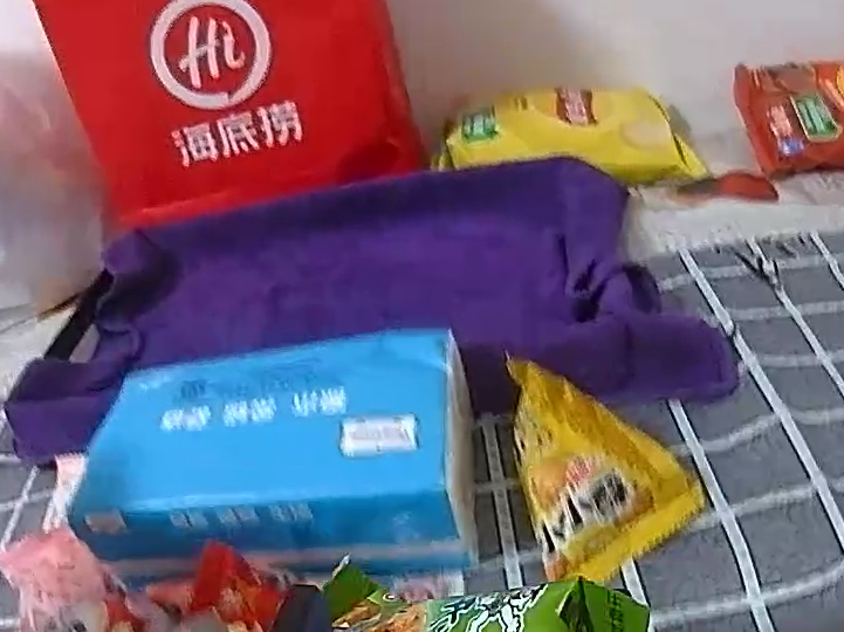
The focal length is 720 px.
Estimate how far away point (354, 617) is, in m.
0.108
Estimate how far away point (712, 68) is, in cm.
53.0
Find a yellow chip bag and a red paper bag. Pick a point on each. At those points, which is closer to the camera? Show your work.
Yellow chip bag: pixel (604, 494), depth ≈ 25.3 cm
Red paper bag: pixel (220, 29), depth ≈ 40.0 cm
Compare the depths: 25.3 < 40.0
Closer: yellow chip bag
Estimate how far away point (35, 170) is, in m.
0.455
